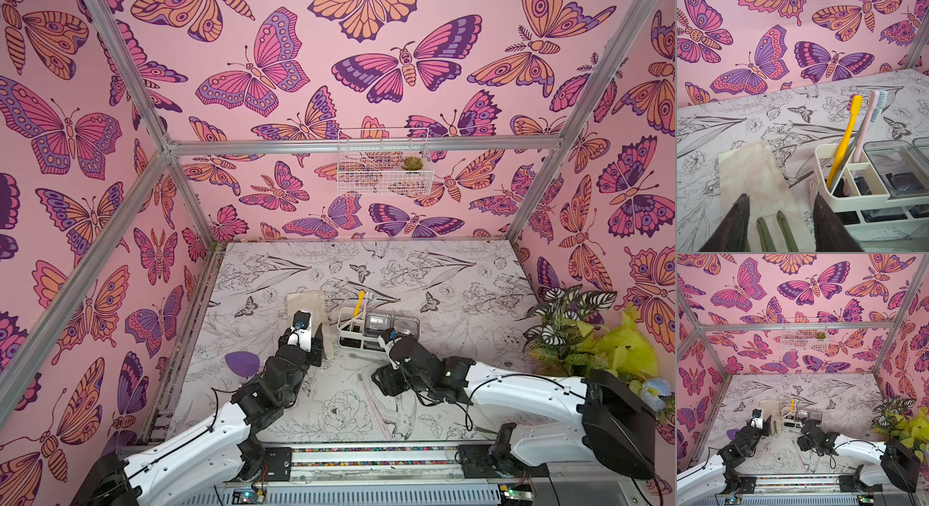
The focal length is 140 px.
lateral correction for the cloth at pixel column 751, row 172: Left
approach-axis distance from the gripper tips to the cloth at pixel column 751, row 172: 170 millimeters
